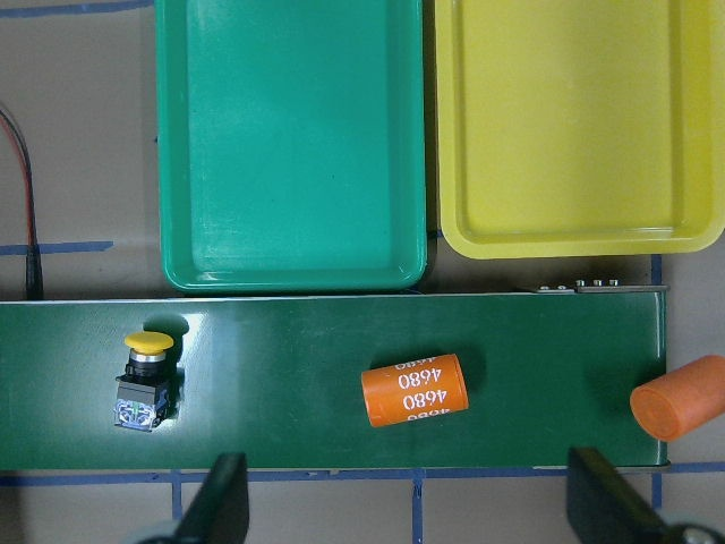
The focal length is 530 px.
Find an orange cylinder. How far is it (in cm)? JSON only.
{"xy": [426, 388], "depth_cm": 43.1}
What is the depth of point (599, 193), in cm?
51.1
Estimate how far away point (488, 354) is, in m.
0.454
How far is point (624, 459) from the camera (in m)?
0.452
